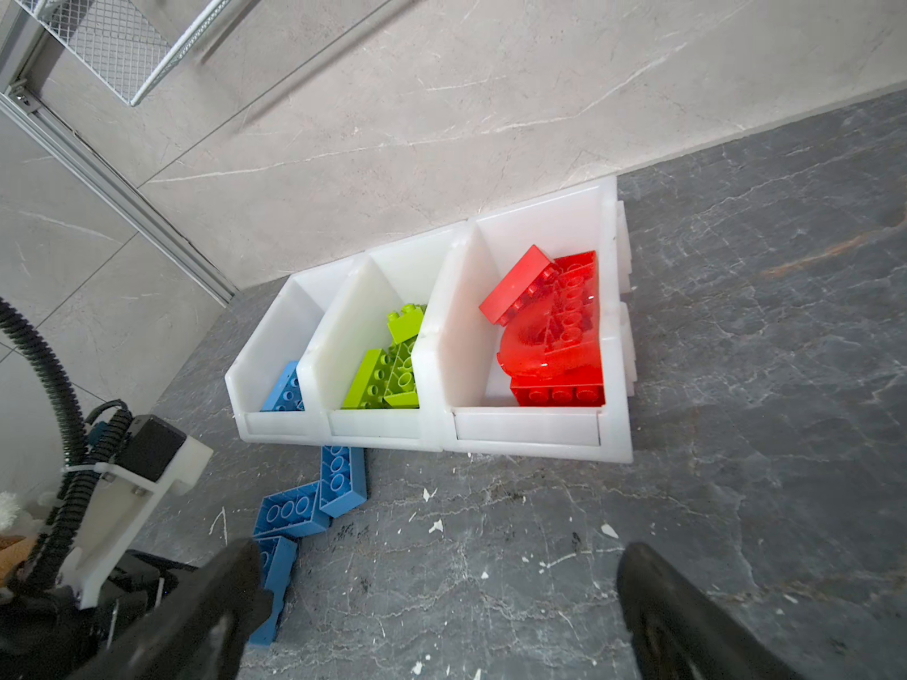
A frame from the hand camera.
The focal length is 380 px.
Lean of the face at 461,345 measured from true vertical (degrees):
0 degrees
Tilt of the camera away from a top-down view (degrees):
49 degrees
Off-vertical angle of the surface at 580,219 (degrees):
1 degree
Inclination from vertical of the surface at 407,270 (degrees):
0 degrees
